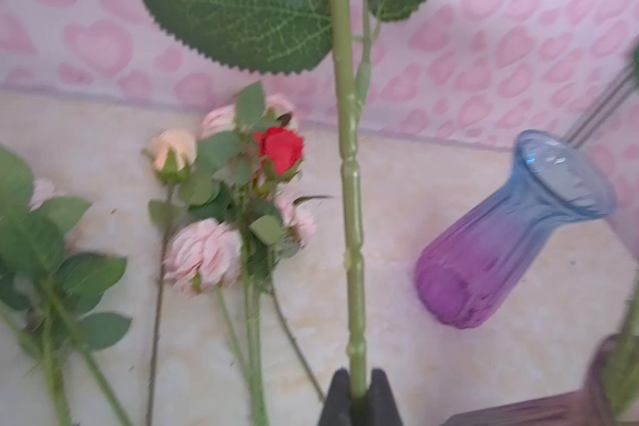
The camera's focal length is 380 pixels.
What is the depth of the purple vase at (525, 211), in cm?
39.7
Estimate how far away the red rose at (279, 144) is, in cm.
40.7
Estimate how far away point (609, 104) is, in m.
0.793
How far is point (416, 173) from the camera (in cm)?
63.2
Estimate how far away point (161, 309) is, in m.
0.357
